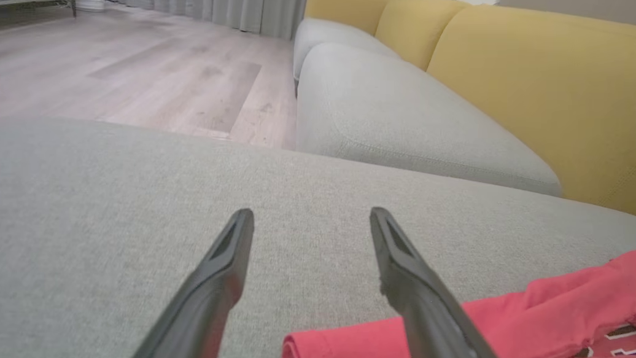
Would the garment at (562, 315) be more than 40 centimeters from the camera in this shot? no
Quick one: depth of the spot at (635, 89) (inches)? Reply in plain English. The camera sees the spot at (635, 89) at a depth of 24 inches.
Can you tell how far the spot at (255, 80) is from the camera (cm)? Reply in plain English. In this image, the depth of the spot at (255, 80) is roughly 188 centimeters.
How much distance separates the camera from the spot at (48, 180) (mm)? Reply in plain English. The spot at (48, 180) lies at roughly 240 millimeters from the camera.
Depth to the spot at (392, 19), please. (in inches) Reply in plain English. Relative to the camera, the spot at (392, 19) sits at a depth of 87 inches.
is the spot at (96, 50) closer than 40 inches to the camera no
